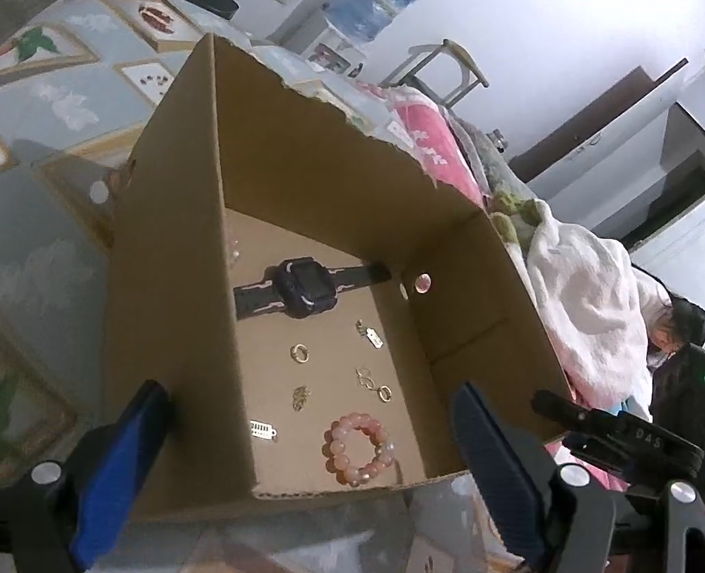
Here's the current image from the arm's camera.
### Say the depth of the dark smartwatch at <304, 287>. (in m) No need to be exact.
approximately 0.29 m

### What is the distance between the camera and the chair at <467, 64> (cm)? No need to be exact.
approximately 202 cm

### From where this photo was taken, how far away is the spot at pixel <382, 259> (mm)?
approximately 399 mm

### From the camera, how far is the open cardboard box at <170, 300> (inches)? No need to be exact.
approximately 5 in

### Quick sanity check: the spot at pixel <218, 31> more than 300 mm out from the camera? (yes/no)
yes

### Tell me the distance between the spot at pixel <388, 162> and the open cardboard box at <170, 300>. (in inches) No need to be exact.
approximately 9 in

